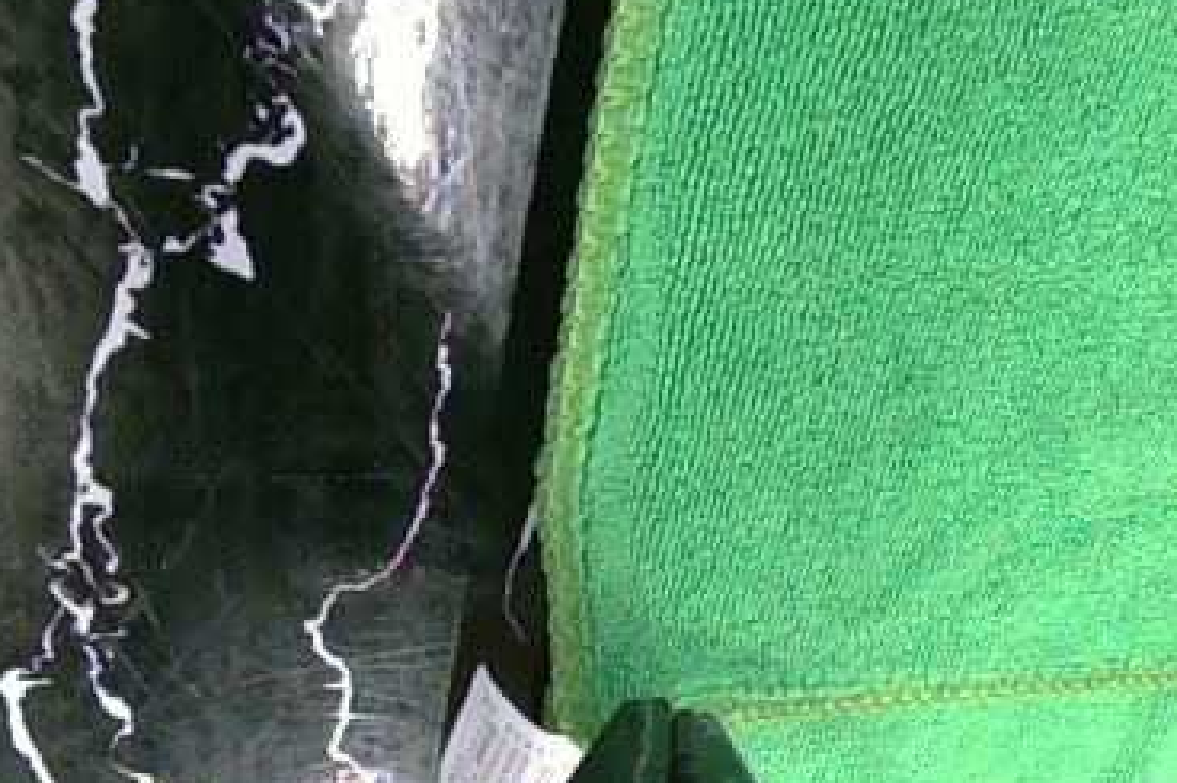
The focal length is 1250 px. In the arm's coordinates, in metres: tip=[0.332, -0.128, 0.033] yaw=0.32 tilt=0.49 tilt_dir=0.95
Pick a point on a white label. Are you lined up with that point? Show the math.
White label: pixel (506, 768)
Going straight down, the gripper lands at: (625, 672)
Gap right in the picture ≈ -0.016 m
Gap up in the picture ≈ -0.011 m
Picture right, in the arm's axes = (cos(yaw), sin(yaw)) = (cos(0.32), sin(0.32)) = (0.949, 0.315)
Picture up, in the arm's axes = (-sin(yaw), cos(yaw)) = (-0.315, 0.949)
Move = gap right × picture right + gap up × picture up = -0.016 × (0.949, 0.315) + (-0.011) × (-0.315, 0.949) = (-0.012, -0.015) m
New position = tip + move = (0.332, -0.128) + (-0.012, -0.015) = (0.320, -0.143) m
Distance to move = √((-0.012)² + (-0.015)²) = 0.019 m
Lined up (within 0.02 m)? 0.019 < 0.02, so yes
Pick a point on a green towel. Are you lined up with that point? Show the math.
Green towel: pixel (1133, 375)
Going straight down, the gripper lands at: (625, 672)
Gap right in the picture ≈ 0.072 m
Gap up in the picture ≈ 0.031 m
Picture right, in the arm's axes = (cos(yaw), sin(yaw)) = (cos(0.32), sin(0.32)) = (0.949, 0.315)
Picture up, in the arm's axes = (-sin(yaw), cos(yaw)) = (-0.315, 0.949)
Move = gap right × picture right + gap up × picture up = 0.072 × (0.949, 0.315) + 0.031 × (-0.315, 0.949) = (0.059, 0.052) m
New position = tip + move = (0.332, -0.128) + (0.059, 0.052) = (0.391, -0.076) m
Distance to move = √(0.059² + 0.052²) = 0.079 m
Lined up (within 0.02 m)? 0.079 ≥ 0.02, so no
